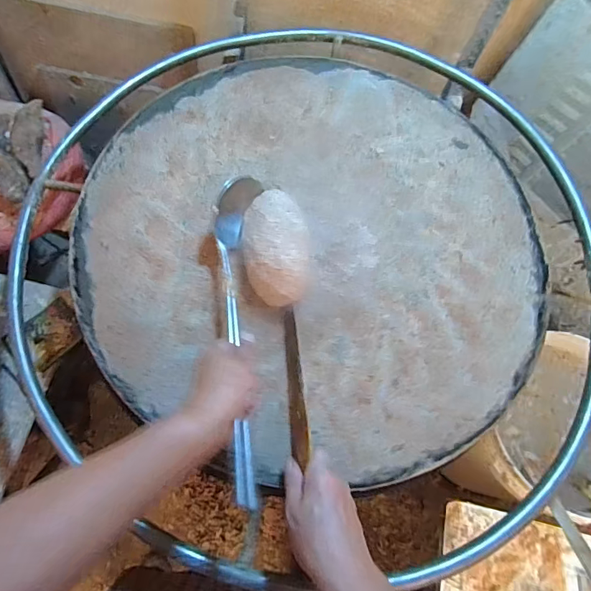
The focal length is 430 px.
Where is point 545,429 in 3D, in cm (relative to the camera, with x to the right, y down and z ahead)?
(41.6, 22.3, 78.6)

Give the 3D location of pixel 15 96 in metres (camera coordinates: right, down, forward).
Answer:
(-0.745, -0.530, 1.032)

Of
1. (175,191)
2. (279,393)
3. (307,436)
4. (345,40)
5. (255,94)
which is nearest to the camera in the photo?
(307,436)

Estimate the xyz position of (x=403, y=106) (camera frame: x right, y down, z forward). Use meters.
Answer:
(0.169, -0.304, 0.683)

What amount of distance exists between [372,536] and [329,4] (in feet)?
3.778

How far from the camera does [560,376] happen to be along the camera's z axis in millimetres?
818

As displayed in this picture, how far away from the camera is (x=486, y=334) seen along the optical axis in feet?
1.862

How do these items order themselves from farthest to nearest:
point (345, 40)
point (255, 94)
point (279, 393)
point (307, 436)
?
point (345, 40) → point (255, 94) → point (279, 393) → point (307, 436)

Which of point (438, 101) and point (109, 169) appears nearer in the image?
point (109, 169)

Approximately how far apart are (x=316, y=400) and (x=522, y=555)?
1.342 feet

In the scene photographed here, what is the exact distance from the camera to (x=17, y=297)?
54.3cm

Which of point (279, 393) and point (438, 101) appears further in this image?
point (438, 101)

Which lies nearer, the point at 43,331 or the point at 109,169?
the point at 109,169

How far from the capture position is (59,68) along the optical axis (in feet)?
3.244

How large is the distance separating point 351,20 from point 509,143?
406mm

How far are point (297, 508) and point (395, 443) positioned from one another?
145 mm

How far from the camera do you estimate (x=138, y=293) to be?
0.526 metres

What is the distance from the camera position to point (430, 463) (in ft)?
1.659

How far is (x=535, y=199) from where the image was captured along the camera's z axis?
91.7 cm

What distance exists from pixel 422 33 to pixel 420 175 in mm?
397

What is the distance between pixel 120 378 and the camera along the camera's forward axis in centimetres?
49.3

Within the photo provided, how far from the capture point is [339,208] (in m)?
0.601

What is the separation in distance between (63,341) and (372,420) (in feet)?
1.728
